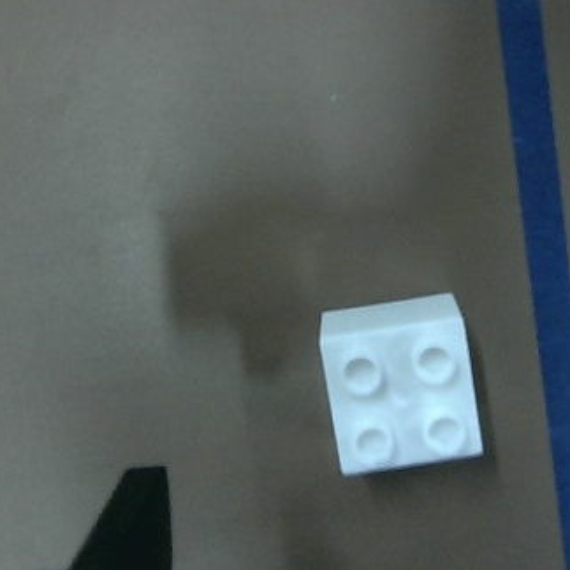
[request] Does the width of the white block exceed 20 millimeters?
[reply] yes
